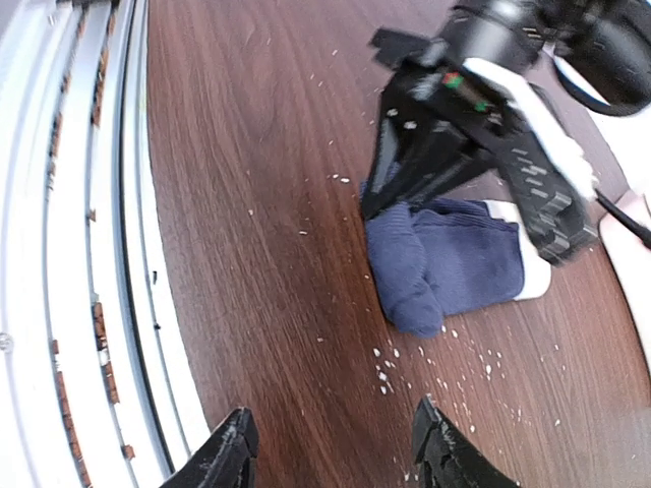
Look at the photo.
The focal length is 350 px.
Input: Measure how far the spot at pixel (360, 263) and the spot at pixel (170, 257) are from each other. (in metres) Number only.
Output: 0.114
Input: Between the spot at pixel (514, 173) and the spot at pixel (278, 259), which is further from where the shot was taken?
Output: spot at pixel (278, 259)
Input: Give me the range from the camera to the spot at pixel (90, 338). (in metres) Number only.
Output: 0.146
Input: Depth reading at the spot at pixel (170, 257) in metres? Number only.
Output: 0.177
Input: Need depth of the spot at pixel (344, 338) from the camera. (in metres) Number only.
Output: 0.193
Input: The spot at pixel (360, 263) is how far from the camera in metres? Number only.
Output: 0.214
